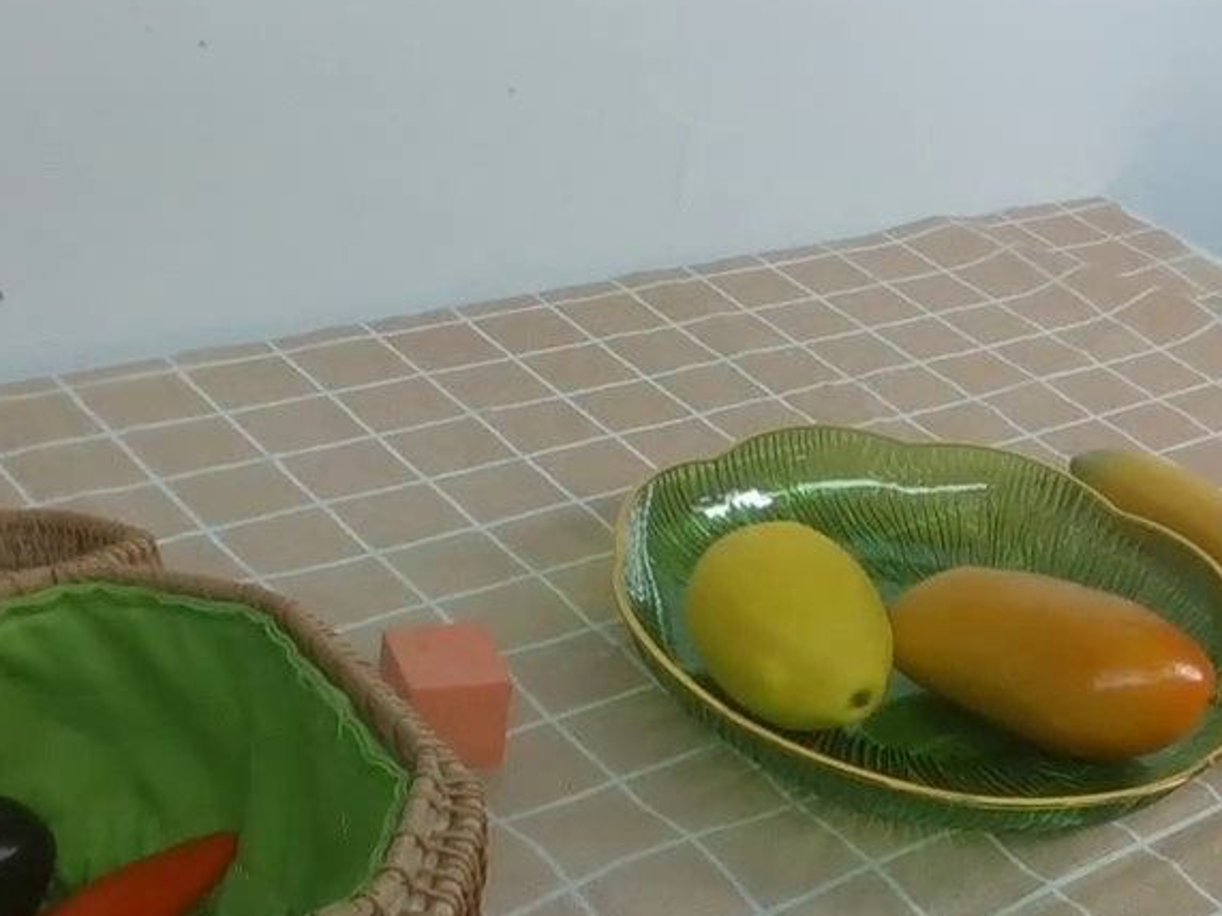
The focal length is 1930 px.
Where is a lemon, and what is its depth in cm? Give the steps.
Position in the image: (788, 613)
Edges: (745, 528), (836, 727)
Apparent span = √((836 − 745)² + (727 − 528)²) = 219 px
Physical span ≈ 8.4 cm
Distance from the camera = focal length × physical span ÷ apparent span = 1930 × 8.4 ÷ 219 = 74.0 cm
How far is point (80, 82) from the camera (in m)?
0.796
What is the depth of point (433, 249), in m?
0.967
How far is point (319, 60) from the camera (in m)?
0.862
